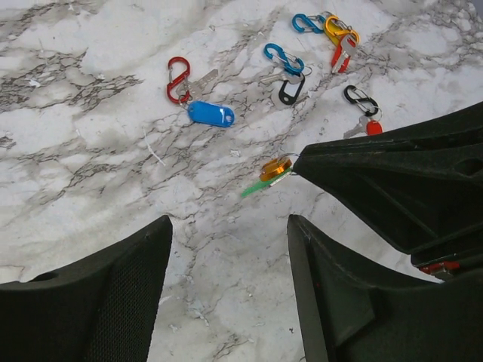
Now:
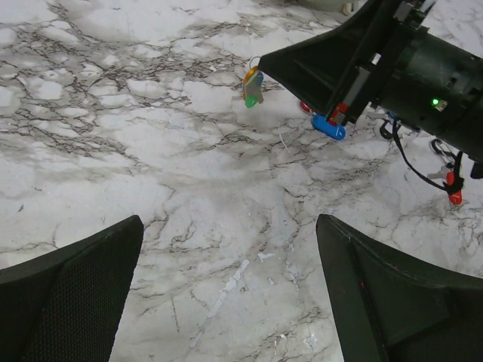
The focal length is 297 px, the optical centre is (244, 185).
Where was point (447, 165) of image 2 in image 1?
[365, 114]
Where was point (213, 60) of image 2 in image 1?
[32, 71]
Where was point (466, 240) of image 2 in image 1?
hidden
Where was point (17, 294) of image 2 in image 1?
on the gripper
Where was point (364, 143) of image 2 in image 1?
[260, 120]
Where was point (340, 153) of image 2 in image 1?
[232, 143]
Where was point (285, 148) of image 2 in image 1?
[159, 161]
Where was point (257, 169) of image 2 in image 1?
[128, 201]
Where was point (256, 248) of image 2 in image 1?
hidden
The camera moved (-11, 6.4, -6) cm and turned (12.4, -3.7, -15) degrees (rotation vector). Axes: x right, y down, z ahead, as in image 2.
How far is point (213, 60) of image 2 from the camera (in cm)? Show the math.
In image 1: (32, 71)
Lens distortion: small
Without the rotation = (32, 71) rotated by (-12.4, 3.7, 15) degrees = (97, 100)
Shift in x = 97 − 213 = -116 px
Pixels from centre = 97 − 244 = -147 px
Depth = (focal length × move right − pixels from centre × move ahead) ÷ shift = (297 × (-11) − (-147) × (-6)) ÷ (-116) = (-3267 − 882) ÷ (-116) = -4149 ÷ (-116) = 35.8 cm
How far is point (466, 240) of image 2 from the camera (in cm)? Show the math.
In image 1: hidden, so can't triangulate
Depth by eye ≈ 38.9 cm
